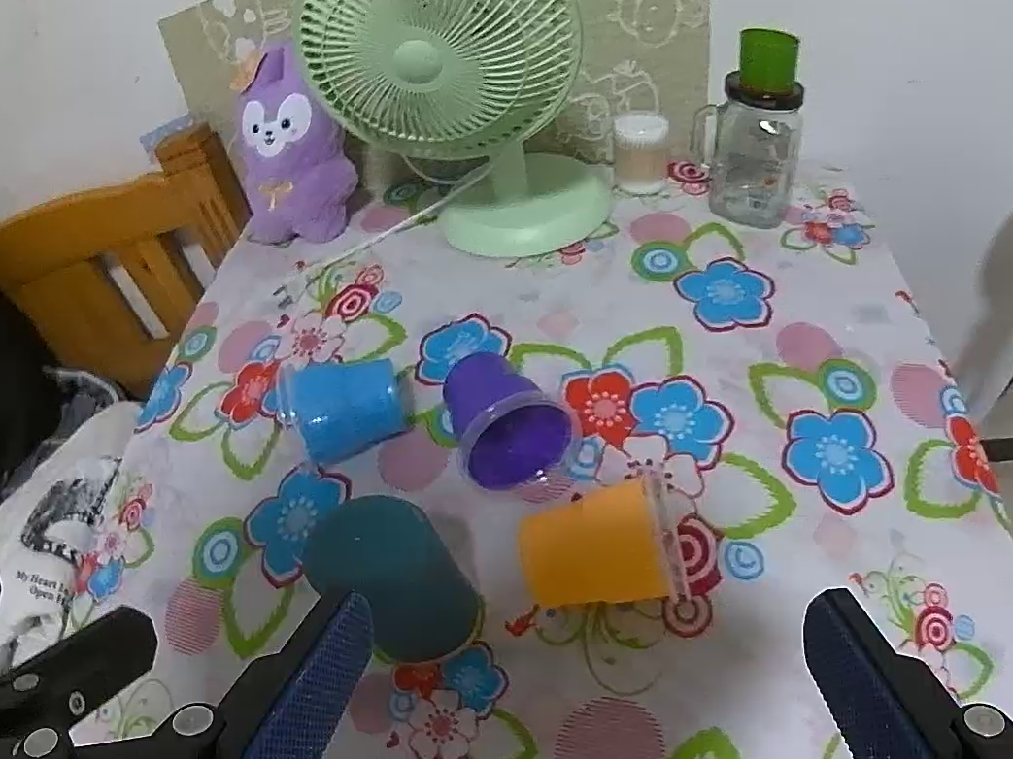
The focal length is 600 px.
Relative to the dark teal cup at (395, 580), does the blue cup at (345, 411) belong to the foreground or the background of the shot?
the background
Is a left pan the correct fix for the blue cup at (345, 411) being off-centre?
yes
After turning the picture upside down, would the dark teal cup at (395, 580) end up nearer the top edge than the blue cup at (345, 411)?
yes
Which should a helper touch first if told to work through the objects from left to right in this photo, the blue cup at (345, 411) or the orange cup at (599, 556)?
the blue cup
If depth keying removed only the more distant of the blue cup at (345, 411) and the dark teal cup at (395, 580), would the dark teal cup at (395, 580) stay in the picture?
yes
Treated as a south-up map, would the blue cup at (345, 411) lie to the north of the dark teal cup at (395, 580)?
no
